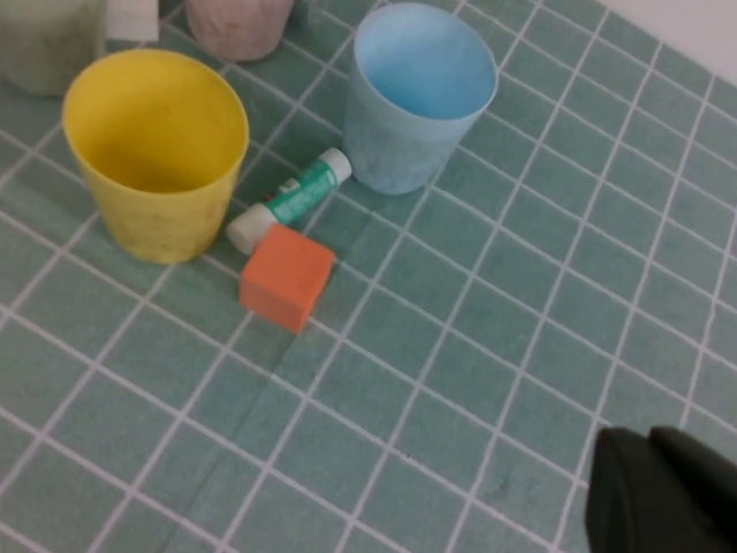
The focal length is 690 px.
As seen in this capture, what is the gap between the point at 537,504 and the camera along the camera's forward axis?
0.37 meters

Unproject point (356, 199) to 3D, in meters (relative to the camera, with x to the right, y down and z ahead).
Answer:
(-0.002, -0.053, 0.425)

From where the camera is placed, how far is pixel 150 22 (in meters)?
0.42

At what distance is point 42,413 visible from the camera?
13.07 inches

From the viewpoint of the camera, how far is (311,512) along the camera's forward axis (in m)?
0.34

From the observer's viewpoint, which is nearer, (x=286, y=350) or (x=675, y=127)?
(x=286, y=350)

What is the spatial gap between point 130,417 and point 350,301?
0.431 ft

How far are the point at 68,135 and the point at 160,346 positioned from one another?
0.12 metres

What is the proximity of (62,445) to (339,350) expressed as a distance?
0.469 ft

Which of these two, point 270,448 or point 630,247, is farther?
point 630,247

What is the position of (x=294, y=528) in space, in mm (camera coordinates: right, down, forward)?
(-32, 117, 336)

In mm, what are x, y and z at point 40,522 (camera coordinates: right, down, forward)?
(-142, 106, 313)

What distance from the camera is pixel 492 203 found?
1.480ft

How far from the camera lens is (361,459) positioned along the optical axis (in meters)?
0.36

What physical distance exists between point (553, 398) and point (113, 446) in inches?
9.37

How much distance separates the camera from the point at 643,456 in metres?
0.10

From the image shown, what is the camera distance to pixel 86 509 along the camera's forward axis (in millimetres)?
320

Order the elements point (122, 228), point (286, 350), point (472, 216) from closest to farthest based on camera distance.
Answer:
point (122, 228)
point (286, 350)
point (472, 216)

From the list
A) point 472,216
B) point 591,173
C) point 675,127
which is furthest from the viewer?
point 675,127

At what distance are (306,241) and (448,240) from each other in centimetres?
10.8

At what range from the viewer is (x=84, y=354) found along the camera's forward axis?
347mm

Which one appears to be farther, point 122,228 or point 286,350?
point 286,350

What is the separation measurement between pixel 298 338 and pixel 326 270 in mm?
44
